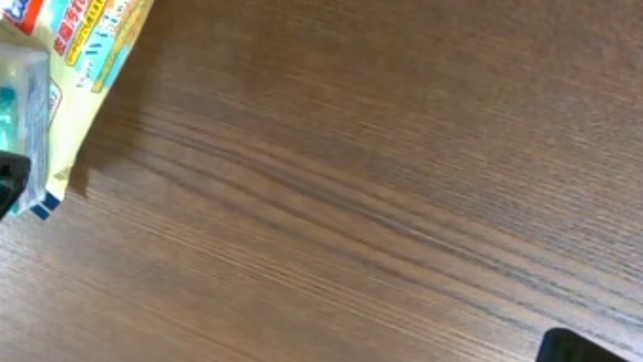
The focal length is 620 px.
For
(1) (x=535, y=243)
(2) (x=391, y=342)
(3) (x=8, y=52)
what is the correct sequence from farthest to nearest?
(2) (x=391, y=342), (1) (x=535, y=243), (3) (x=8, y=52)

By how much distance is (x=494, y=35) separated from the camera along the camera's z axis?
0.824 feet

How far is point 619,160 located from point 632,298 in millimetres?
58

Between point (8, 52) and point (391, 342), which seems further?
point (391, 342)

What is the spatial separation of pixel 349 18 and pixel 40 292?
21.8 cm

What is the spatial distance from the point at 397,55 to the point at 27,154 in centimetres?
16.9

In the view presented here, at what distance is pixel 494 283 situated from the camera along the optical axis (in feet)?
0.913

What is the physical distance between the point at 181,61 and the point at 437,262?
14.5 centimetres

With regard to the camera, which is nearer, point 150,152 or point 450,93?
point 450,93

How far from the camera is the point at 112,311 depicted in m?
0.316

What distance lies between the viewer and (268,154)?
279 mm

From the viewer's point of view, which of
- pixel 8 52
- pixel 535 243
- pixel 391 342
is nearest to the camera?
pixel 8 52

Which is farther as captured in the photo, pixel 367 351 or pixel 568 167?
pixel 367 351

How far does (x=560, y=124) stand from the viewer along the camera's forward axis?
0.256m

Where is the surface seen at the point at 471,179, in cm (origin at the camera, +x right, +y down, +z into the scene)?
(6.1, -0.1, 26.8)

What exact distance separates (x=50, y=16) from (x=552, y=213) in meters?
0.227

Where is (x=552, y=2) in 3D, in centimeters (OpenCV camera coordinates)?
(8.8, -6.9, 24.5)

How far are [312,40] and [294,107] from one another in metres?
0.030

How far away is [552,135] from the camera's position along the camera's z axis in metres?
0.258

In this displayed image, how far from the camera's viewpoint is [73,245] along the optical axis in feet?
1.016

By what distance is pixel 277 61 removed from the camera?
267mm

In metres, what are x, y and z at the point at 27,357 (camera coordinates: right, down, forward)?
(-0.165, 0.099, 0.333)

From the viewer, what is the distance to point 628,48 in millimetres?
245
